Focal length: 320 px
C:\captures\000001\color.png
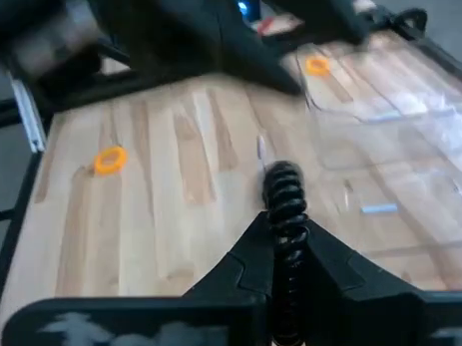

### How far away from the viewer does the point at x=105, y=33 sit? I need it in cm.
14.0

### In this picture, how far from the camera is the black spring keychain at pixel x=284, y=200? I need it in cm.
9.4

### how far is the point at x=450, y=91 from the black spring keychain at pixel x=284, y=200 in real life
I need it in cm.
55.7

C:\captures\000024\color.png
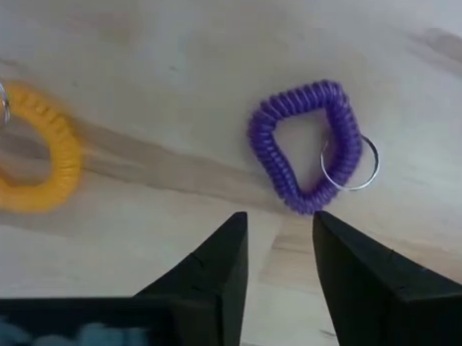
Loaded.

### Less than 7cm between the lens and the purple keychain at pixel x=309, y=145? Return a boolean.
false

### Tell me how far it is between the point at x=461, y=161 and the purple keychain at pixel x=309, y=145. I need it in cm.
7.0

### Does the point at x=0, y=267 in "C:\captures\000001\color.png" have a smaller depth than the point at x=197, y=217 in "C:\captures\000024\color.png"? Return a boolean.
false

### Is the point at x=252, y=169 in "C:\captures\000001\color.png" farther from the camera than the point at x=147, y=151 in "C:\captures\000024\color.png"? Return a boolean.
true

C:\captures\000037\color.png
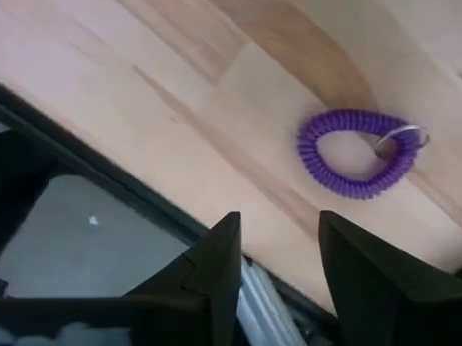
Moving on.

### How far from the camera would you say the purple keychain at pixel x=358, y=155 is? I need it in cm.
15.0

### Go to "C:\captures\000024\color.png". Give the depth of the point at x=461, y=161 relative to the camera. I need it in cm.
13.6

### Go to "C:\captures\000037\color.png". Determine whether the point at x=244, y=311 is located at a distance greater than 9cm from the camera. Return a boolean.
true

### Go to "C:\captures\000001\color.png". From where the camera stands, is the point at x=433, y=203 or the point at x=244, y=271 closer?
point at x=244, y=271

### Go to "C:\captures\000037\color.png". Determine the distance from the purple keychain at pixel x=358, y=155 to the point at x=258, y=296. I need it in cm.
9.8

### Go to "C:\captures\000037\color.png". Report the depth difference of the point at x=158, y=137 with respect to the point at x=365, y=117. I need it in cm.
2.8

